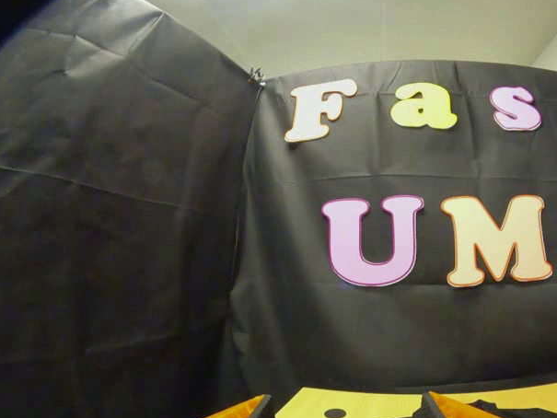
point (144, 82) distance from lens: 26.9 inches.
point (263, 217) / point (309, 185) distance: 7.8 inches.
point (402, 288) camera range: 28.1 inches.
